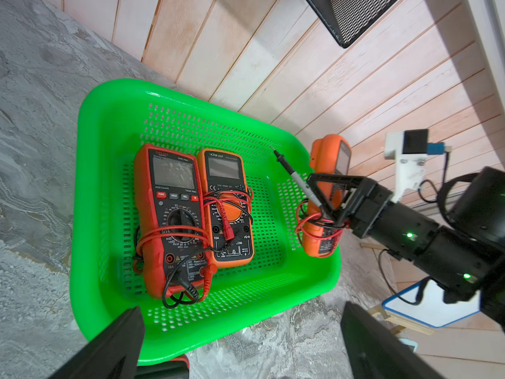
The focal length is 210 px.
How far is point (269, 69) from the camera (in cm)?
39.0
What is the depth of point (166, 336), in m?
0.19
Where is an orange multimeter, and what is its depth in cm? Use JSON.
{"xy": [330, 150], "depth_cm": 31.3}
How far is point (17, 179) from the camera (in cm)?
22.5
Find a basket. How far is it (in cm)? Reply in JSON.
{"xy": [133, 112], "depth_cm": 25.5}
